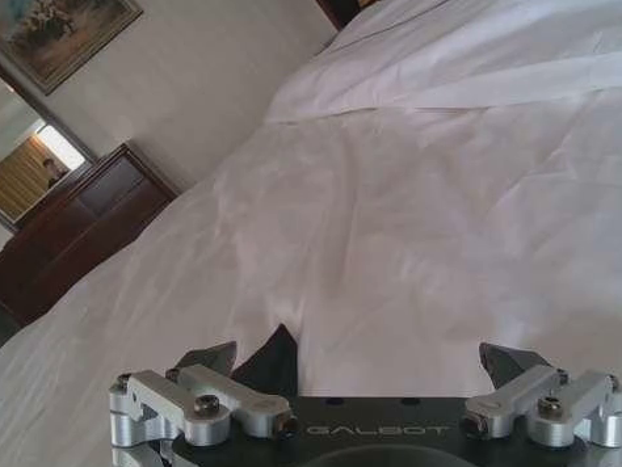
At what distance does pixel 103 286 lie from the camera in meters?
1.256

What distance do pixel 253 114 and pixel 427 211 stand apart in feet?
10.821

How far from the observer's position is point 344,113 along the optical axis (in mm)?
1003

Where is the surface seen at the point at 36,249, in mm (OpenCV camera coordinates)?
(-1574, 95, 3011)

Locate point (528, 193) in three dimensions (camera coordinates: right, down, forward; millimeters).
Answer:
(157, -29, 364)

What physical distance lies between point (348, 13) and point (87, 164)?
1984 mm

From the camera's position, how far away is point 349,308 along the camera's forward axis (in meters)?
0.384

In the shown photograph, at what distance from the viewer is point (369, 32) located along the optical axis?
102.1 centimetres

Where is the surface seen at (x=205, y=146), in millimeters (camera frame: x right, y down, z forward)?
(-717, -596, 3550)

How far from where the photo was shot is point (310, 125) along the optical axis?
1117mm

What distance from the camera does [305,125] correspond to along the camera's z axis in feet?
3.781

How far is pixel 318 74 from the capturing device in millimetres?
1092

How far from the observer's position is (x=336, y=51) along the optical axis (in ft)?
3.744

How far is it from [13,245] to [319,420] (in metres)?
3.309

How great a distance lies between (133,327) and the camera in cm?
79.8

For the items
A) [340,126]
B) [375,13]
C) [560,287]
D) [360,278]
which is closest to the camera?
[560,287]

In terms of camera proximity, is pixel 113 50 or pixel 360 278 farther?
pixel 113 50

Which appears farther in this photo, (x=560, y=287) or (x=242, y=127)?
(x=242, y=127)

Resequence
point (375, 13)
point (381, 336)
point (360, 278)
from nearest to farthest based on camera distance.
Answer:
point (381, 336), point (360, 278), point (375, 13)

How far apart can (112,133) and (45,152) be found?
418mm

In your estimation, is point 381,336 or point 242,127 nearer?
point 381,336

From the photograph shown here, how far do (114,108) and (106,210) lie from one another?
2.447 feet

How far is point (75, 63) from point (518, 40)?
334.5 centimetres
